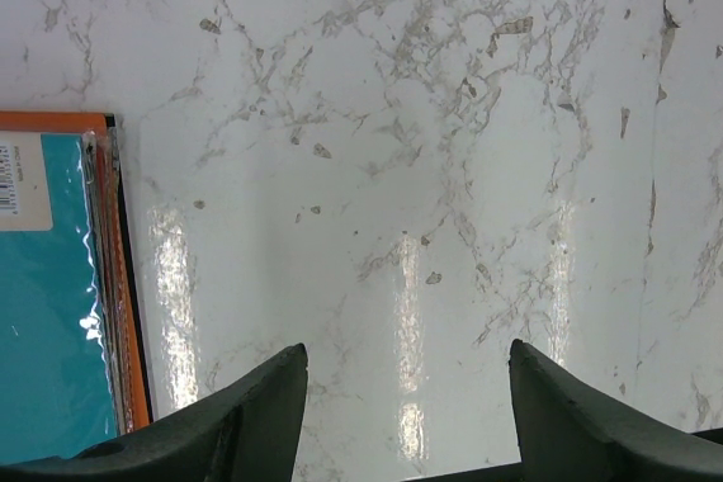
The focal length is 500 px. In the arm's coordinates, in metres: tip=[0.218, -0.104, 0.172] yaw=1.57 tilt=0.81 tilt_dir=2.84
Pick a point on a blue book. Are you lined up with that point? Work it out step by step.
Blue book: at (57, 411)
Going straight down, the gripper lands at: (331, 295)
Gap right in the image ≈ -0.137 m
Gap up in the image ≈ -0.045 m
Image right, in the arm's axes = (cos(yaw), sin(yaw)) = (cos(1.57), sin(1.57)) = (0.001, 1.000)
Image up, in the arm's axes = (-sin(yaw), cos(yaw)) = (-1.000, 0.001)
Move = gap right × image right + gap up × image up = -0.137 × (0.001, 1.000) + (-0.045) × (-1.000, 0.001) = (0.045, -0.137) m
New position = tip + move = (0.218, -0.104) + (0.045, -0.137) = (0.263, -0.241) m
Length of the move = √(0.045² + (-0.137)²) = 0.144 m
Lined up (within 0.02 m)? 0.144 ≥ 0.02, so no
